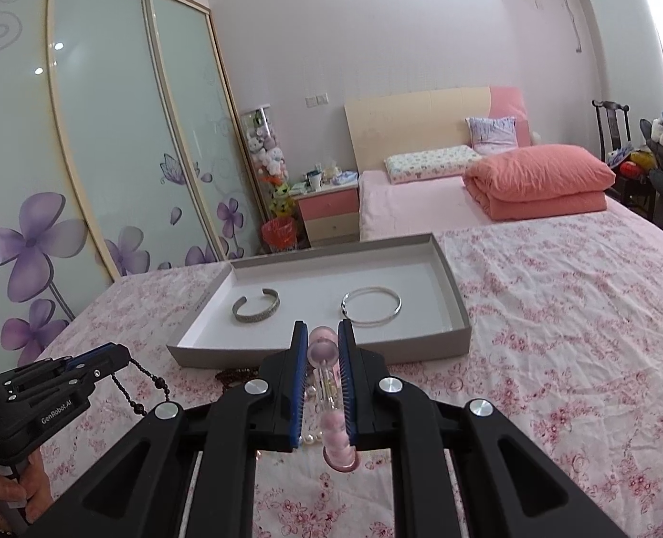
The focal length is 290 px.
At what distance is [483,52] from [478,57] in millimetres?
75

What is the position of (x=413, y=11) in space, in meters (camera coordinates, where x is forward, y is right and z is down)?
(1.571, 0.663, -1.994)

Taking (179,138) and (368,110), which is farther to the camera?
(368,110)

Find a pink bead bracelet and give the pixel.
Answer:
(331, 404)

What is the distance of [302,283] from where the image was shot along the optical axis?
1.411 feet

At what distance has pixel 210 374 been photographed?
300 mm

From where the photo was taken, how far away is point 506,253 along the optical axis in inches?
14.73

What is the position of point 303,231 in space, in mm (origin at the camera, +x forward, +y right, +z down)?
(2341, -225, -303)

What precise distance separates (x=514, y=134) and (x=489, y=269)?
2157mm

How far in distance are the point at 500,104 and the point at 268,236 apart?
2.147 m

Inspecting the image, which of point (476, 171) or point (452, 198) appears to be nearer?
point (476, 171)

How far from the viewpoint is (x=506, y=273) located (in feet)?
1.107

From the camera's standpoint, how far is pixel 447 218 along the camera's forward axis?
1248 mm

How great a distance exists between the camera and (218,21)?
170.4 centimetres

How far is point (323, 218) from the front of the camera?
7.092 feet

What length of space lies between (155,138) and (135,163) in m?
0.233

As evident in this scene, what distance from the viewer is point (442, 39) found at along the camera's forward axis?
65.41 inches
